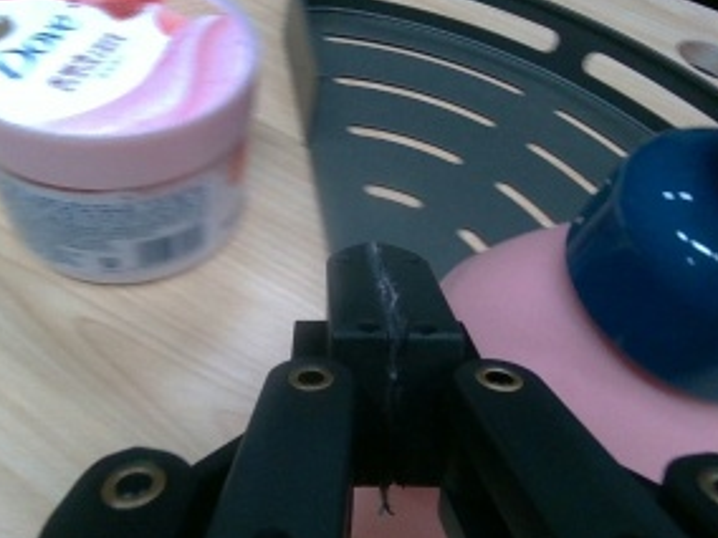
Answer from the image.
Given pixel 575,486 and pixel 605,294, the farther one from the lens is pixel 605,294.
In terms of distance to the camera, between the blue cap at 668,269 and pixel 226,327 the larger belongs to pixel 226,327.
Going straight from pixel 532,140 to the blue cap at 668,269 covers 212 millimeters.
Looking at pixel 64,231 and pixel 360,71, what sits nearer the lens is pixel 64,231.
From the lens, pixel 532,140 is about 294 millimeters away.
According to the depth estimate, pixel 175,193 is 168 millimeters from the camera.
